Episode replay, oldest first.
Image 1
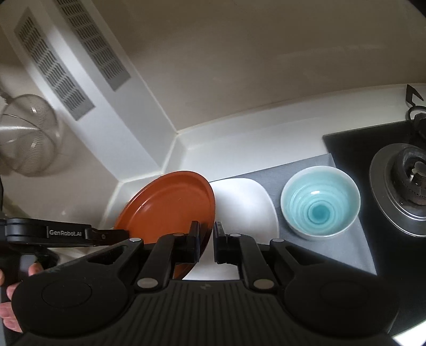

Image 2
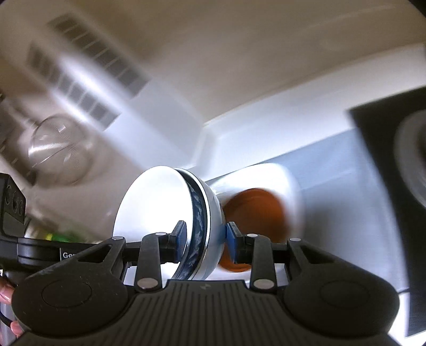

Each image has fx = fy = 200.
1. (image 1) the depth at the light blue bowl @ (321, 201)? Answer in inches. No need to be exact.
11 inches
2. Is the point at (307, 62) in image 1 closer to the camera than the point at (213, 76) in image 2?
yes
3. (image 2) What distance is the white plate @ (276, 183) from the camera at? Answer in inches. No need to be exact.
12 inches
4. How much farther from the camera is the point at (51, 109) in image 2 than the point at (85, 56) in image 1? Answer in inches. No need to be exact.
3 inches
